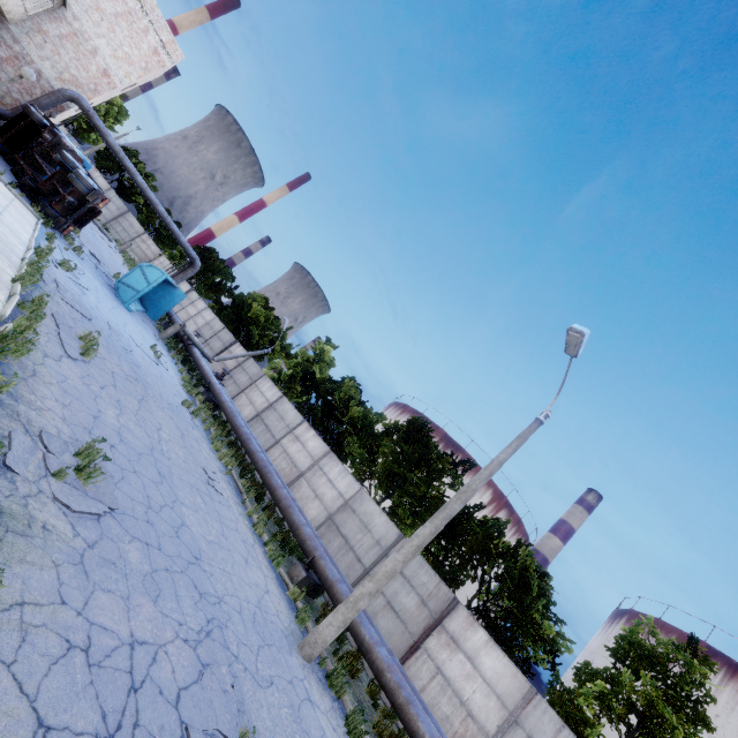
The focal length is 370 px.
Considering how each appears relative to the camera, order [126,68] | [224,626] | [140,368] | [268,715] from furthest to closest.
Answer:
[126,68] > [140,368] > [224,626] > [268,715]

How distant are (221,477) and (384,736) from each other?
8714 mm

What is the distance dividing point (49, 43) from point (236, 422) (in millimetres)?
24991

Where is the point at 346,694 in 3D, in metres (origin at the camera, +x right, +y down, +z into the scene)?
(-0.53, 7.63, 8.65)

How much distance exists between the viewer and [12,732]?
2.80 metres

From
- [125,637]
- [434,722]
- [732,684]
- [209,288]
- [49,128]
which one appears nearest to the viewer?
[125,637]

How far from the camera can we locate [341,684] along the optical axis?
863 cm

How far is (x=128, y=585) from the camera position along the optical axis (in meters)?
5.05

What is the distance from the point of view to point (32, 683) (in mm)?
3162

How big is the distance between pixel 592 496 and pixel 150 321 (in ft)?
248

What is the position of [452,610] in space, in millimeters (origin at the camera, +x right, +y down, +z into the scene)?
(2798, 8086, 12352)

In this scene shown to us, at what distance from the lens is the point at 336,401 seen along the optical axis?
1021 inches

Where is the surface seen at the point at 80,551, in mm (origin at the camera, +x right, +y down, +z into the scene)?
(-3676, 2326, 4695)

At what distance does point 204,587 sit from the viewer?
267 inches

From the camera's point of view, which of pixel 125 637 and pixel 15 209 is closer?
pixel 125 637

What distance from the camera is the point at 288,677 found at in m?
7.21

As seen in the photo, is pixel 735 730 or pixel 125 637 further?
pixel 735 730

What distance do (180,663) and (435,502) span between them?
13.4m

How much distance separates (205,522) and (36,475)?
4.64 m

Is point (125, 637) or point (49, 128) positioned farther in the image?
point (49, 128)

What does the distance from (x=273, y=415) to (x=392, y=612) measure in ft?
40.5

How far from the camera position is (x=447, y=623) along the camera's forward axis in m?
12.2

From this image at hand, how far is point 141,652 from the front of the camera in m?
4.43
